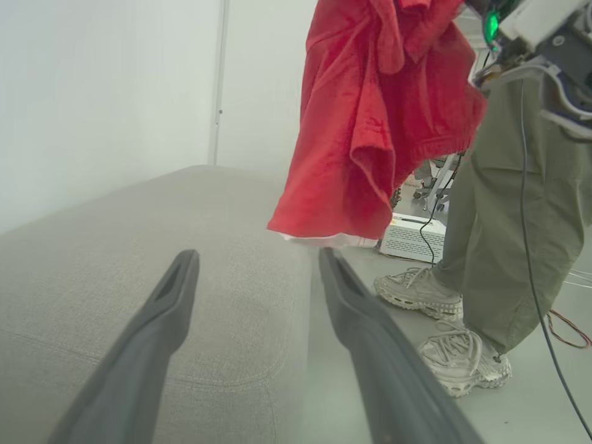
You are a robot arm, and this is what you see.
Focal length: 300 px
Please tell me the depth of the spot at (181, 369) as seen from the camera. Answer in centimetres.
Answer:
29.0 centimetres
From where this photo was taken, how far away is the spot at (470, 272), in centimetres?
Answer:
73.2 centimetres
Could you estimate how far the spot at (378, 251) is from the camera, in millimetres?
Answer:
1473 millimetres
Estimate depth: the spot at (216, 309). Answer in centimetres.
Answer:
35.9 centimetres
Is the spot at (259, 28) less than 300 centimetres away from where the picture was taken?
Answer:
yes
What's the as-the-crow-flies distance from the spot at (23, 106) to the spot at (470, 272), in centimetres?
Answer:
106.0 centimetres
